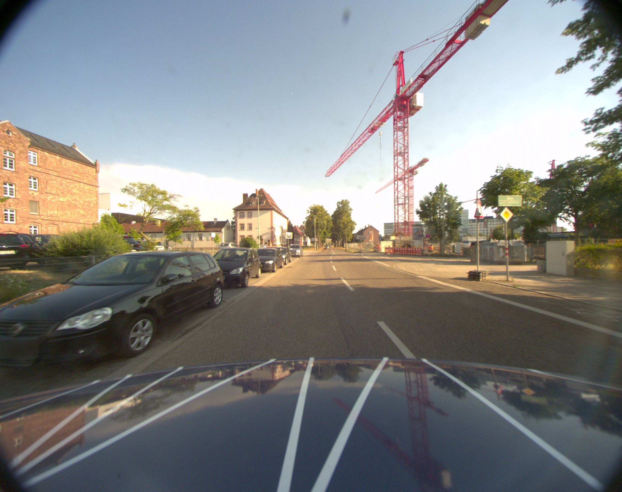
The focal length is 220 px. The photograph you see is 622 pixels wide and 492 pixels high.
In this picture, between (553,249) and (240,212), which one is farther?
(240,212)

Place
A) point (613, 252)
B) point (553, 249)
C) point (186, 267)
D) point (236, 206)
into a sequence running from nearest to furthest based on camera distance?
point (186, 267) < point (613, 252) < point (553, 249) < point (236, 206)

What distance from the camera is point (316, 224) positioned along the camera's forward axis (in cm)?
5766

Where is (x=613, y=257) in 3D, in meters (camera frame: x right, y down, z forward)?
(11.07, 0.35, 8.02)

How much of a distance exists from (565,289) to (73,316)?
12259 millimetres

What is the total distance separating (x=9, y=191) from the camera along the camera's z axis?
1234 inches

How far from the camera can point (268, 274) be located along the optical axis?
12.9 m

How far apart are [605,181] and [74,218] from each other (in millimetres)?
69834

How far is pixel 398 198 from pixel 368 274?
3112cm

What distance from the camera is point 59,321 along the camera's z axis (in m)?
2.58

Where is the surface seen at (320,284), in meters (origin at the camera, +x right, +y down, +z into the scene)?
(0.34, 1.53, 9.26)

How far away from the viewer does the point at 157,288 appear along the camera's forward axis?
359cm

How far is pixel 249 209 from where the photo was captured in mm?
61157

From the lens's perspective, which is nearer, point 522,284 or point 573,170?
point 522,284

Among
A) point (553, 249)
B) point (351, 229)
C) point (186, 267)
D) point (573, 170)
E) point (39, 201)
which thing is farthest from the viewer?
point (351, 229)

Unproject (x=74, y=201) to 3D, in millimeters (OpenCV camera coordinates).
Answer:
(-43069, -8429, 39564)

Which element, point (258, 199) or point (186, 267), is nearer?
point (186, 267)

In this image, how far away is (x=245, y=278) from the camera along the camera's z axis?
8.11 m

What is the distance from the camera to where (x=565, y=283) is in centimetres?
825

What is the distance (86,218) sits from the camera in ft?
136

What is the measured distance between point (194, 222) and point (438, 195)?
28.6m

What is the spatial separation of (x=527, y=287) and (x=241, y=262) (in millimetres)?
10905

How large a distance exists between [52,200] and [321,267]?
49412 mm
